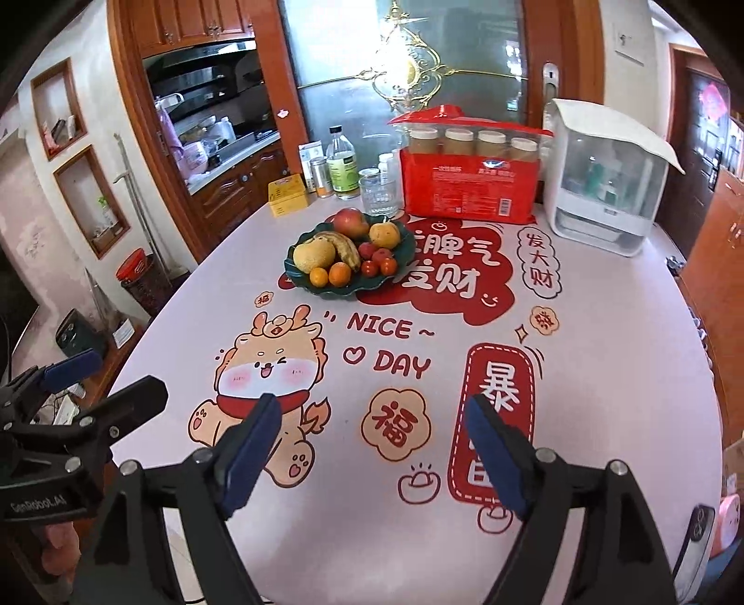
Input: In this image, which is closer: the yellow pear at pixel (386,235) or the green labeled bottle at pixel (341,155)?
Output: the yellow pear
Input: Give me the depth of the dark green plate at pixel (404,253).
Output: 488 mm
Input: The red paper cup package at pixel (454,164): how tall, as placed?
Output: 222 mm
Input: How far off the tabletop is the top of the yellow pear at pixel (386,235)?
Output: 55 mm
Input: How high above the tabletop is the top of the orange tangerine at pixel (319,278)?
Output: 37 mm
